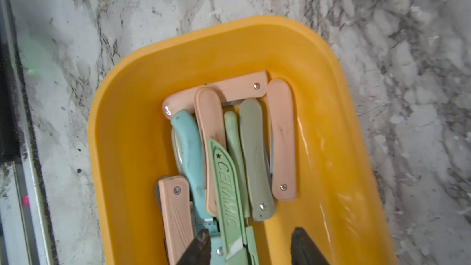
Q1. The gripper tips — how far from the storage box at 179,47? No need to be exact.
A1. Approx. 11 centimetres

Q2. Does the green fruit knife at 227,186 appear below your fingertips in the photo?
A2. No

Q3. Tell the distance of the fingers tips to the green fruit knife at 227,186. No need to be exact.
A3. Approx. 6 centimetres

